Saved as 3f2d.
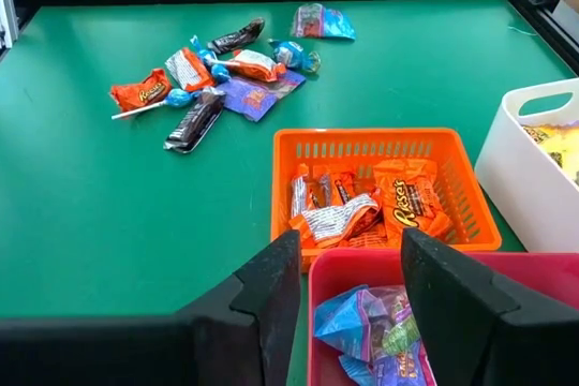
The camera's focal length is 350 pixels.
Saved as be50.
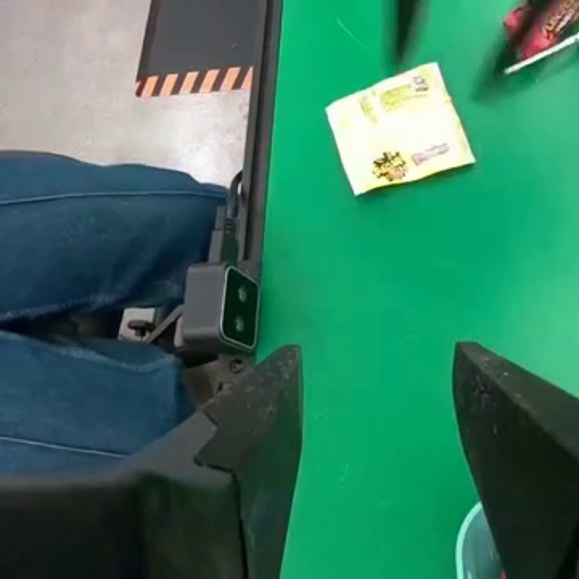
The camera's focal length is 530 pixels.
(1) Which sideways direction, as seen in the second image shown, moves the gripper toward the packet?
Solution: right
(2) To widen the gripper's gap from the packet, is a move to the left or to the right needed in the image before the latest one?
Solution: right
